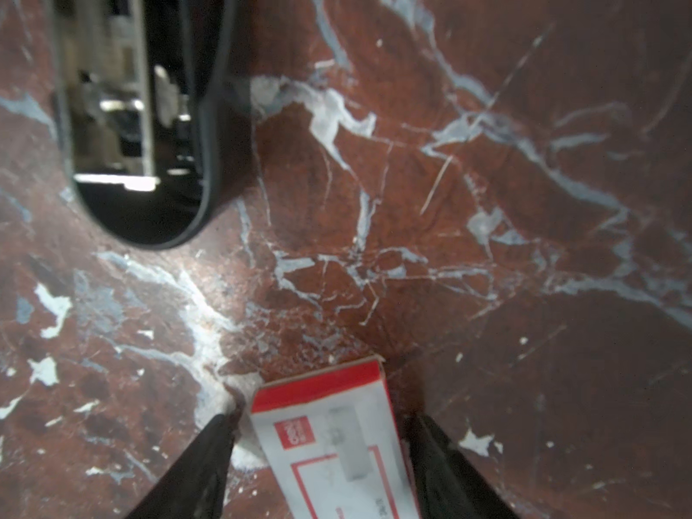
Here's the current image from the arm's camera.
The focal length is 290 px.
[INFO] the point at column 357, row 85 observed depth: 0.068m
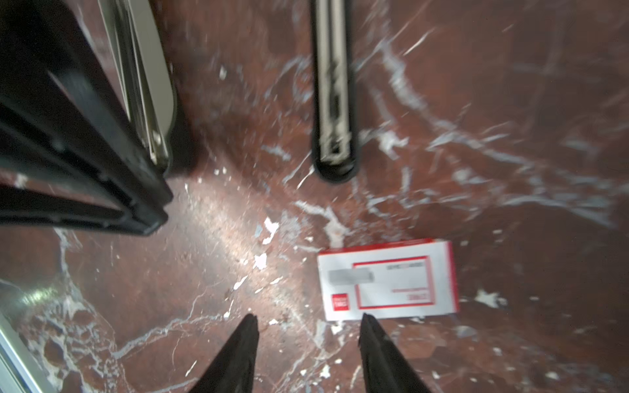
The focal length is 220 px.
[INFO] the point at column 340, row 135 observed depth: 0.117m
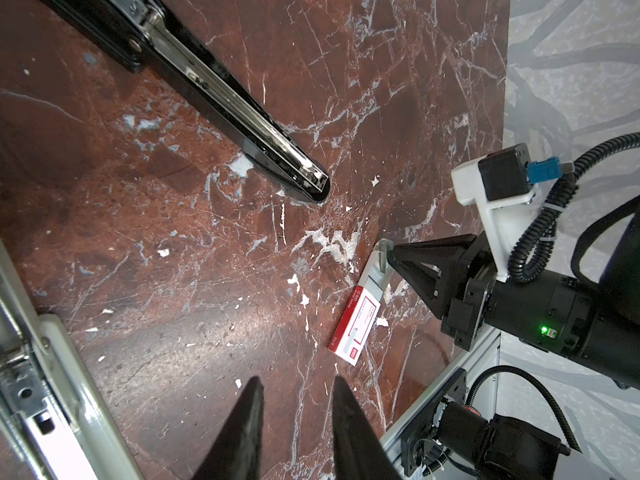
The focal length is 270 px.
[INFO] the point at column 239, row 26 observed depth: 0.180m
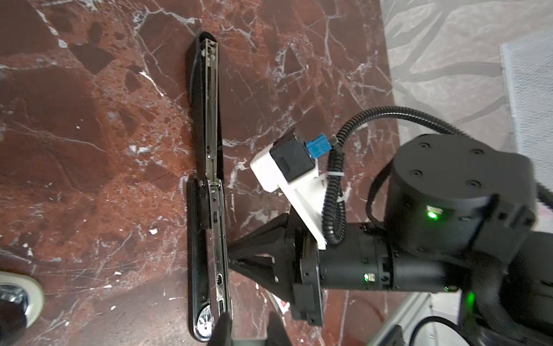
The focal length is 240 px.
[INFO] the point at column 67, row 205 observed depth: 0.169m
